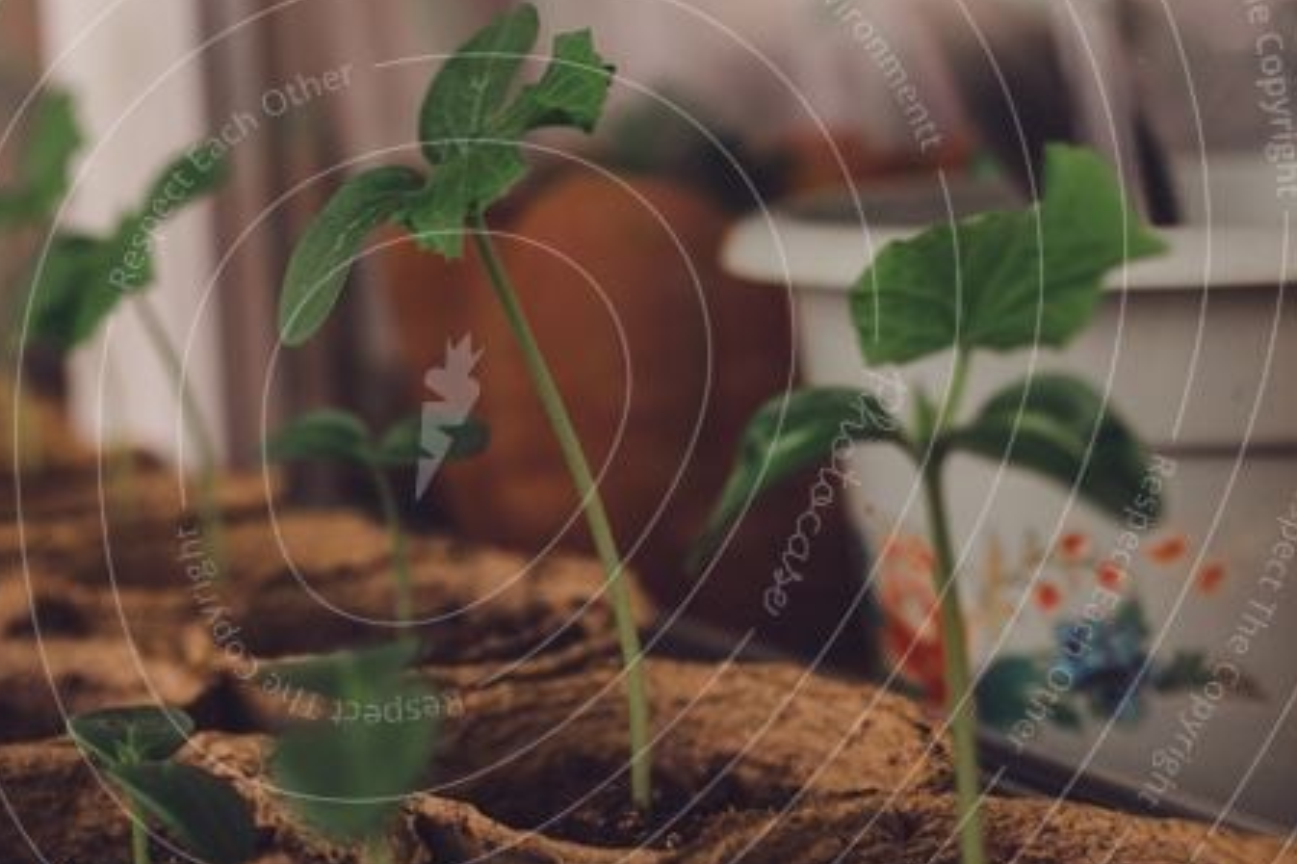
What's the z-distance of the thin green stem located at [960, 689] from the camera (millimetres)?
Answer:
391 millimetres
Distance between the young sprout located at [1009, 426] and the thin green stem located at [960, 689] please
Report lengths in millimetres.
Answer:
38 millimetres
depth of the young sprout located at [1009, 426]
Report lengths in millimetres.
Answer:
370 millimetres
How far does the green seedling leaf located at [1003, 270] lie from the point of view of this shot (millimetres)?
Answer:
380 millimetres
